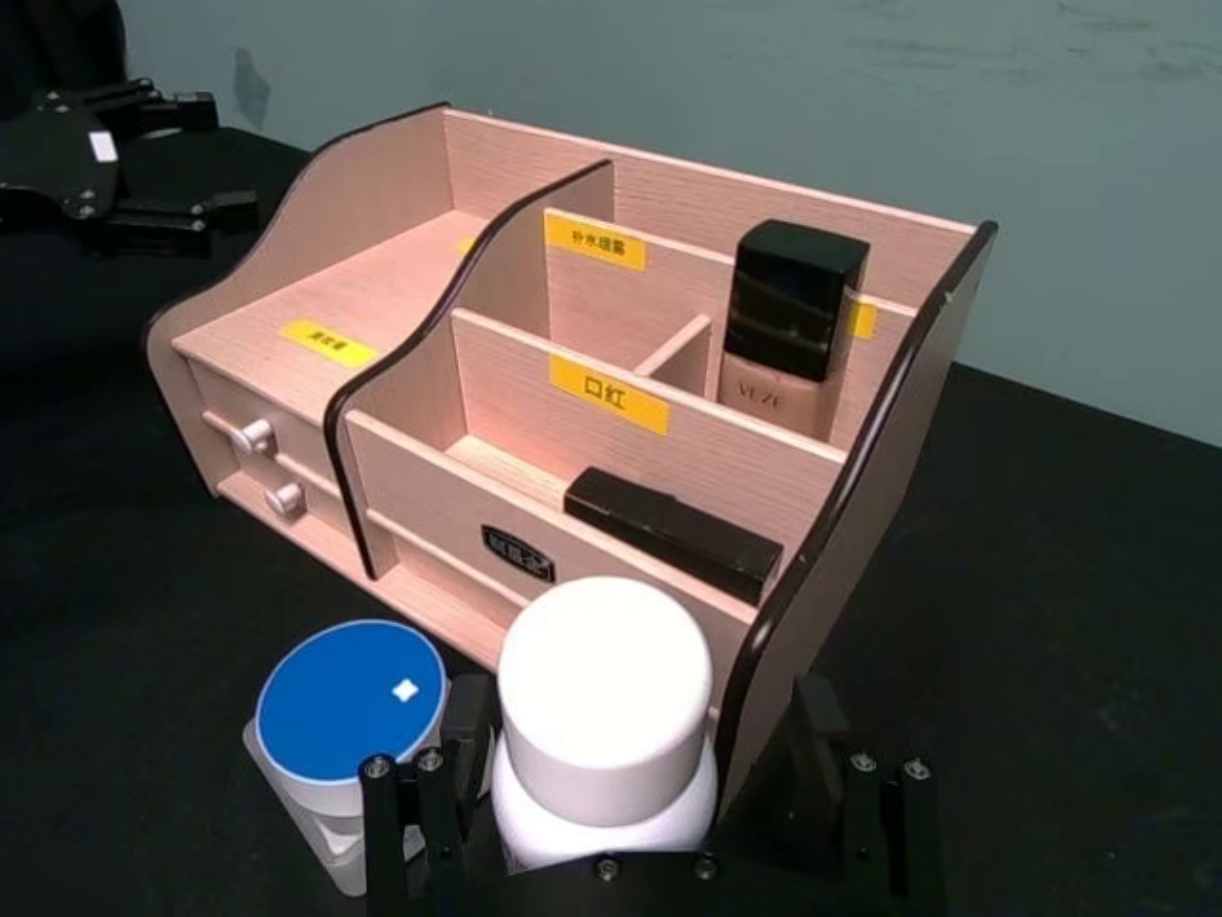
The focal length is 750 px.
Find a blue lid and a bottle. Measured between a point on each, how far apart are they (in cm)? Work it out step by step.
Blue lid: pixel (358, 692), depth ≈ 21.9 cm
Bottle: pixel (795, 272), depth ≈ 22.9 cm
Difference across the image ≈ 18.1 cm
Depth difference = 22.9 − 21.9 = 1.0 cm
Distance = √(difference across the image² + depth difference²) = √(18.1² + 1.0²) = 18.1 cm
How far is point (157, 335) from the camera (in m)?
0.309
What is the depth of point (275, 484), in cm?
34.3
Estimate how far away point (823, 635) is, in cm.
28.8
